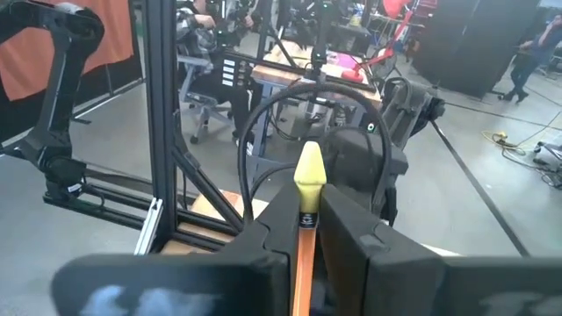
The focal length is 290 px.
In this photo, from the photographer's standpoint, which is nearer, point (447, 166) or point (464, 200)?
point (464, 200)

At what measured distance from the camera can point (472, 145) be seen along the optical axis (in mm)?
3564

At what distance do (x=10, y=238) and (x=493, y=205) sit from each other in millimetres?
3433

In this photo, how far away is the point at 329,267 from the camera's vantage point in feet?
0.295

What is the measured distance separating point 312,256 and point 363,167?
0.146 m

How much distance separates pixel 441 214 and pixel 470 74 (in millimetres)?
3526

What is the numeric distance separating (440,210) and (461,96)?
3594 millimetres

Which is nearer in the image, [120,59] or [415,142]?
[120,59]

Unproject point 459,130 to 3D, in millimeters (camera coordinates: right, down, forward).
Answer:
(2464, -381, 3929)

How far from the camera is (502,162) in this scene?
10.724 ft

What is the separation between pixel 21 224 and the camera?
4.891ft

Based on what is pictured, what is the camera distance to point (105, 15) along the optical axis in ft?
7.772

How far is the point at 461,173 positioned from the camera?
9.672 ft

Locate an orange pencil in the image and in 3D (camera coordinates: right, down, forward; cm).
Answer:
(304,250), at (0.8, 3.4, 10.5)

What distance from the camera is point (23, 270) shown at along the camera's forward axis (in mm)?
1282

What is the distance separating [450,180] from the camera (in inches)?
109.97

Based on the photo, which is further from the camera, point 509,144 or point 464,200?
point 509,144

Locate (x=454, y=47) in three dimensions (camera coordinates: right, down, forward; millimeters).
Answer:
(2822, -1810, 4628)
